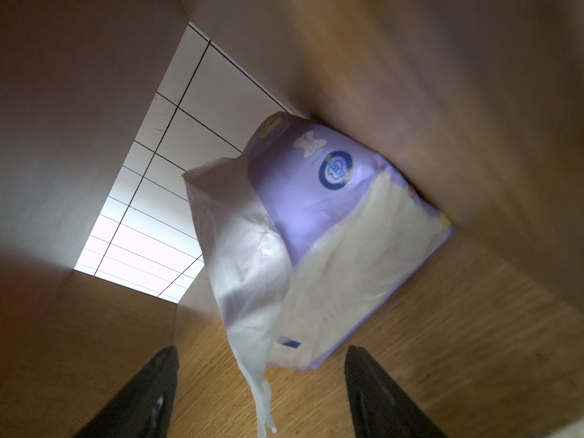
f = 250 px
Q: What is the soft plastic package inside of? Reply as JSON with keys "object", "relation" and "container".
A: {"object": "soft plastic package", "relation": "in", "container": "brown box-like compartment"}
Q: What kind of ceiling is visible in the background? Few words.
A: white tiled ceiling with dark grid lines
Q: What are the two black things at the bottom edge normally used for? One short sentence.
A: They're gripper fingers, used for grasping and holding objects.
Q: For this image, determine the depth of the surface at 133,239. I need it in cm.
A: 45.2 cm
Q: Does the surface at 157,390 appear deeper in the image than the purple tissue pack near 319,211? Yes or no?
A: No
